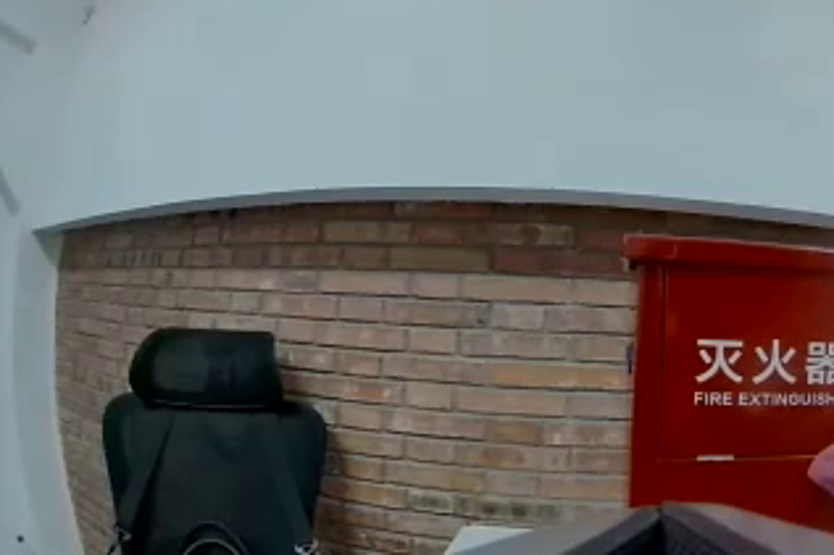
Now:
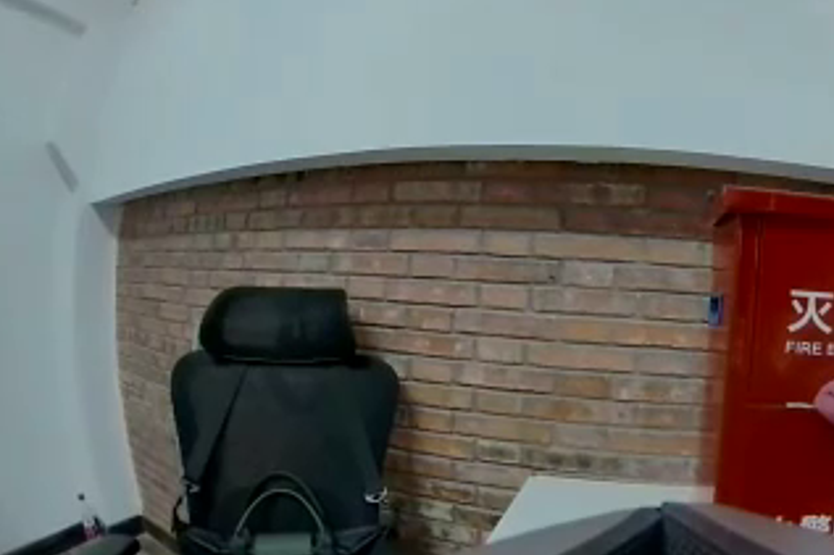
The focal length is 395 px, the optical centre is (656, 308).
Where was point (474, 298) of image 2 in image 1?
[403, 342]
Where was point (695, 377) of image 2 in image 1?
[627, 420]
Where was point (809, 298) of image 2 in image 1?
[716, 347]
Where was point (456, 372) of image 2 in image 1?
[385, 418]
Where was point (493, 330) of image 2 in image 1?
[422, 375]
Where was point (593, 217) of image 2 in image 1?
[522, 258]
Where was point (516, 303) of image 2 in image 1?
[445, 348]
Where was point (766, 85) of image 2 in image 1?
[693, 124]
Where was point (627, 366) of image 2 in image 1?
[559, 411]
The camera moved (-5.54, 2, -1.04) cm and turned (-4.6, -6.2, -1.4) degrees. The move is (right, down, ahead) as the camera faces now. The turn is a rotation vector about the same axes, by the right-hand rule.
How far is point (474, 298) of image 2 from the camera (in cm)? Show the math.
Match in image 1: (403, 342)
Lens distortion: too large to triangulate
Estimated depth ≈ 83.7 cm
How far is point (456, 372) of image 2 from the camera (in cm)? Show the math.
Match in image 1: (385, 418)
Lens distortion: too large to triangulate
Estimated depth ≈ 84.0 cm
